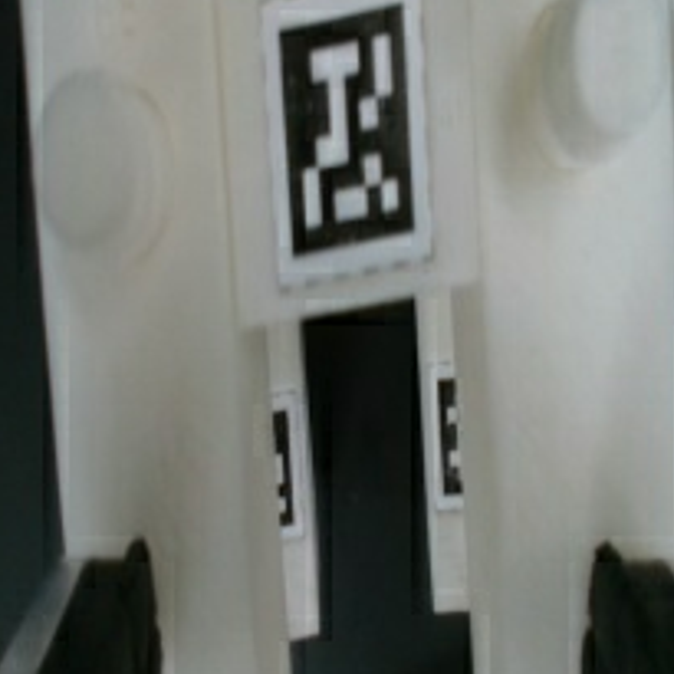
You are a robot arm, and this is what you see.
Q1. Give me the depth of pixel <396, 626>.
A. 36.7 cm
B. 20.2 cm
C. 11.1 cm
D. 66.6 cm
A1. B

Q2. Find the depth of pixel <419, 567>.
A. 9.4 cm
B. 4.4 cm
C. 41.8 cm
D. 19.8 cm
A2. D

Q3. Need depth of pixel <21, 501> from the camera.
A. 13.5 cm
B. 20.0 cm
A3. B

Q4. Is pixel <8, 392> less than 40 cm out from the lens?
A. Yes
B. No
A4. A

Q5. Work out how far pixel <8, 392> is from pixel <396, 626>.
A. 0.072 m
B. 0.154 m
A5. B

